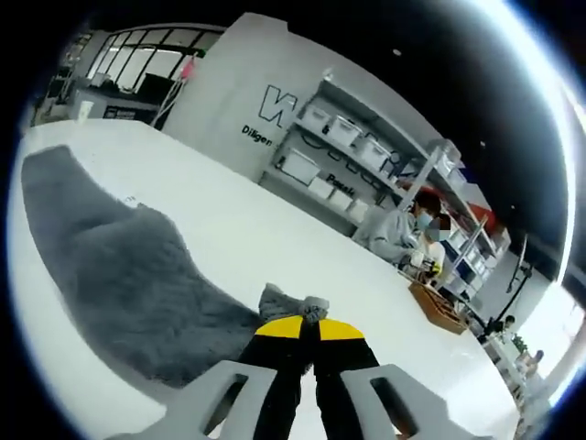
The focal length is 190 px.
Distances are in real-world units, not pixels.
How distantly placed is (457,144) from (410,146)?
1.296 m

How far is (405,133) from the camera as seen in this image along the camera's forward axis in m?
1.720

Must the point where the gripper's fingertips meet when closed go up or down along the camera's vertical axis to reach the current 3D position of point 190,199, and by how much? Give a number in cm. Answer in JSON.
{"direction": "up", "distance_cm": 12.3}

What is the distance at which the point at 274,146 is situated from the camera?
176.9 cm

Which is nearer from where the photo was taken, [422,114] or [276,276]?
[276,276]

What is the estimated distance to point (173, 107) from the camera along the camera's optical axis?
1.851 metres

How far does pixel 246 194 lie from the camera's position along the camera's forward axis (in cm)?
62.7

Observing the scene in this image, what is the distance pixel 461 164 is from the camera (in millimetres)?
2465

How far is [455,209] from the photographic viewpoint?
8.130 ft

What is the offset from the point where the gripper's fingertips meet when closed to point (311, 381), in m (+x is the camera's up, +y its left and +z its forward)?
(-0.124, 0.002, 0.048)

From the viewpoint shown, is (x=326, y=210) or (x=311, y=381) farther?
(x=326, y=210)

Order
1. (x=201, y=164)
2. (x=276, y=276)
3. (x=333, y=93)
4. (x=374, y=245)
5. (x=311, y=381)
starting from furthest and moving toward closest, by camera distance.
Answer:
(x=333, y=93) > (x=374, y=245) > (x=201, y=164) > (x=276, y=276) > (x=311, y=381)

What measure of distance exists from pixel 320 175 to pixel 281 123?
0.866 metres

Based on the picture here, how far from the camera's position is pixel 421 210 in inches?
47.55

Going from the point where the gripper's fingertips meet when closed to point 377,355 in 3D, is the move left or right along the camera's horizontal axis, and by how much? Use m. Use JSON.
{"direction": "right", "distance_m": 0.125}

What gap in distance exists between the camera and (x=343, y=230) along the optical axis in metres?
2.679

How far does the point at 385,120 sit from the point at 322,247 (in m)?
1.816

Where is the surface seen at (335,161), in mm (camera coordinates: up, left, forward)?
(874, -412, 2408)

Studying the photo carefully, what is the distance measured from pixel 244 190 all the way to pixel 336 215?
204.5 cm

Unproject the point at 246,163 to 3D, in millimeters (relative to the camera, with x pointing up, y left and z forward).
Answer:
(859, 754, 2379)

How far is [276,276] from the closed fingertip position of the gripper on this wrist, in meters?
0.227

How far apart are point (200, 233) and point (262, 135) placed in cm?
231.3

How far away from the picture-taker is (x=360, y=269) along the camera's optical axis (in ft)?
2.111

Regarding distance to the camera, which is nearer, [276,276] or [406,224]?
[276,276]

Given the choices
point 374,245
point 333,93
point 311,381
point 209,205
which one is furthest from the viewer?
point 333,93

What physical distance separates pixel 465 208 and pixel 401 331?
2.698 meters

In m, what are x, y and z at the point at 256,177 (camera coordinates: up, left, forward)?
(0.678, 0.622, 2.446)
